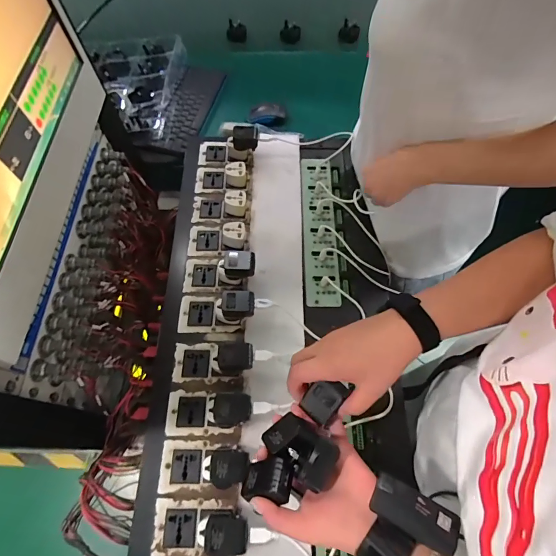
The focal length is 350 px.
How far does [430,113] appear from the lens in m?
0.401

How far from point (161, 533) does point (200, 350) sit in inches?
9.40

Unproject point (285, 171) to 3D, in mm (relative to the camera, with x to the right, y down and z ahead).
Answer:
(16, -216, 699)

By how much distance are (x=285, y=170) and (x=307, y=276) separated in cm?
23.3

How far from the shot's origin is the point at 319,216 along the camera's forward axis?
2.188 ft

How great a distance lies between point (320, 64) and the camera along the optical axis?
2.840 feet

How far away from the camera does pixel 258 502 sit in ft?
1.086

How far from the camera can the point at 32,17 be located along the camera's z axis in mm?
587

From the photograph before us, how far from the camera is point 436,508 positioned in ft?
0.958

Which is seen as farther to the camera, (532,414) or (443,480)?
(443,480)

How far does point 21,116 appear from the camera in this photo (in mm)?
395

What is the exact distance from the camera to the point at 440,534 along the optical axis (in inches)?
11.07

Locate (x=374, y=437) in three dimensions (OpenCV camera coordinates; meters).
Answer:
(0.143, 0.236, 0.511)

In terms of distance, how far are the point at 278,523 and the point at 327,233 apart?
464 mm

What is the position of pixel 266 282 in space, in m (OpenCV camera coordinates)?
(-0.020, 0.007, 0.593)

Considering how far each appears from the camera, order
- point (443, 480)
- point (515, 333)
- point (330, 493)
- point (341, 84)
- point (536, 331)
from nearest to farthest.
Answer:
point (536, 331) < point (515, 333) < point (330, 493) < point (443, 480) < point (341, 84)

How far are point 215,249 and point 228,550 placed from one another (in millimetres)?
433

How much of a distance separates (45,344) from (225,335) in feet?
0.837

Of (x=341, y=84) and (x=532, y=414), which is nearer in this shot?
(x=532, y=414)

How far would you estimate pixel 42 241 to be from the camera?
587 mm

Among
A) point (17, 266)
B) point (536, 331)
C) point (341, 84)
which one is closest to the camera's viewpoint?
point (536, 331)

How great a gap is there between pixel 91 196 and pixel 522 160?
637mm

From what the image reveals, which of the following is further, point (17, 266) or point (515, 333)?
point (17, 266)
